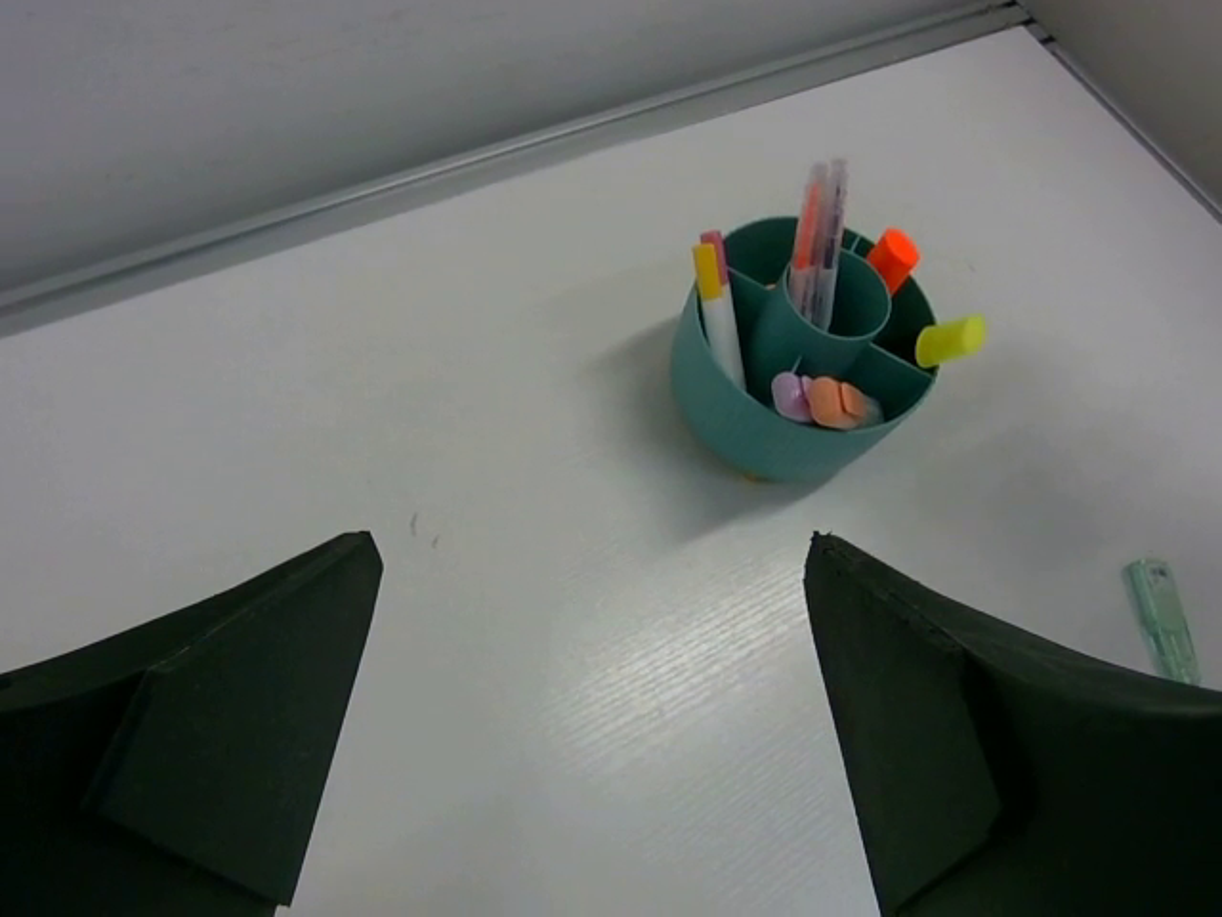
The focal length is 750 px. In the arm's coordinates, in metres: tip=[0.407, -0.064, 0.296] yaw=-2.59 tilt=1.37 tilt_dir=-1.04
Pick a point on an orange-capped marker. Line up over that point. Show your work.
Orange-capped marker: at (892, 256)
Spot straight below the gripper: (541, 745)
Gap right in the image ≈ 0.179 m
Gap up in the image ≈ 0.238 m
Image right, in the arm's axes = (cos(yaw), sin(yaw)) = (cos(-2.59), sin(-2.59)) = (-0.852, -0.524)
Image up, in the arm's axes = (-sin(yaw), cos(yaw)) = (0.524, -0.852)
Move = gap right × image right + gap up × image up = 0.179 × (-0.852, -0.524) + 0.238 × (0.524, -0.852) = (-0.028, -0.297) m
Goal = tip + move = (0.407, -0.064) + (-0.028, -0.297) = (0.379, -0.361) m
Distance to move = √((-0.028)² + (-0.297)²) = 0.298 m
Lined up already (within 0.02 m)? 0.298 ≥ 0.02, so no
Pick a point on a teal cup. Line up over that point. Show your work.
Teal cup: at (736, 421)
Spot straight below the gripper: (541, 745)
Gap right in the image ≈ 0.101 m
Gap up in the image ≈ 0.167 m
Image right, in the arm's axes = (cos(yaw), sin(yaw)) = (cos(-2.59), sin(-2.59)) = (-0.852, -0.524)
Image up, in the arm's axes = (-sin(yaw), cos(yaw)) = (0.524, -0.852)
Move = gap right × image right + gap up × image up = 0.101 × (-0.852, -0.524) + 0.167 × (0.524, -0.852) = (0.001, -0.195) m
Goal = tip + move = (0.407, -0.064) + (0.001, -0.195) = (0.408, -0.259) m
Distance to move = √(0.001² + (-0.195)²) = 0.195 m
Lined up already (within 0.02 m)? 0.195 ≥ 0.02, so no
